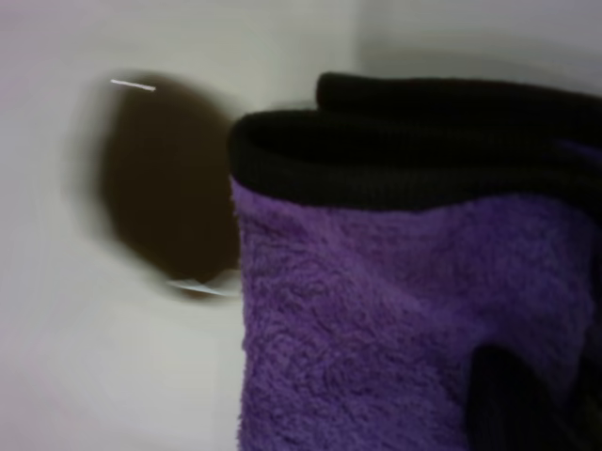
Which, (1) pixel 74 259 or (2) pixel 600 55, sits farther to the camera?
(1) pixel 74 259

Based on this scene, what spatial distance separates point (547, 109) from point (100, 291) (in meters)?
0.112

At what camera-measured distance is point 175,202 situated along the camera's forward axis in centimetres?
13.9

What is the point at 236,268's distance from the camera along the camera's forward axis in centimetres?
13.8

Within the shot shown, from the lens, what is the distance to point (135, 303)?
0.147m

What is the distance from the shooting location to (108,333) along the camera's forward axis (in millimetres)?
150

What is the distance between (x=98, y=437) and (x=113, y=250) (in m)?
0.054

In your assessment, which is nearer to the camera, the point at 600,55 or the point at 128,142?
the point at 600,55

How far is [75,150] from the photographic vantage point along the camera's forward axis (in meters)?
0.140

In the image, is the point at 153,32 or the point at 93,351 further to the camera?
the point at 93,351

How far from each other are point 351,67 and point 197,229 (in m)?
0.053

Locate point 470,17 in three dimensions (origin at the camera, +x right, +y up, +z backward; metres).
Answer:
(0.036, 0.044, -0.118)

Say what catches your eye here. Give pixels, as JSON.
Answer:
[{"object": "rag", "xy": [395, 310]}]

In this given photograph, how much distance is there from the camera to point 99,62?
13.4cm

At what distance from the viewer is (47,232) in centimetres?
14.7

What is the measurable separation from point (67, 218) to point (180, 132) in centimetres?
3.8

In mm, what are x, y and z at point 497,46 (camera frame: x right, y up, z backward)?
(41, 38, -119)

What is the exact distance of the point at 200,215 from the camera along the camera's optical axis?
0.138 metres
